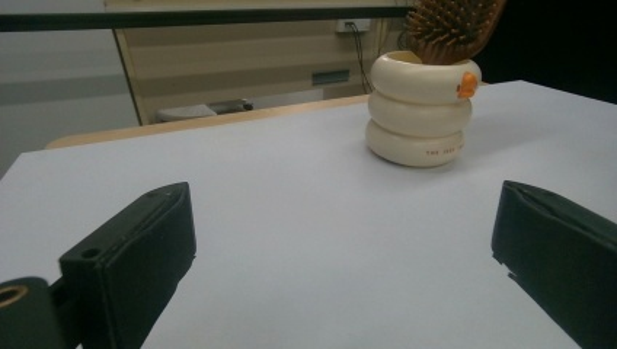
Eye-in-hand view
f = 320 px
A gripper closing on the cream holder needs an opening of about 9.6 cm.
A straight line from the cream holder @ column 418, row 99 to the brush @ column 450, row 25 would be 7.4 cm long.
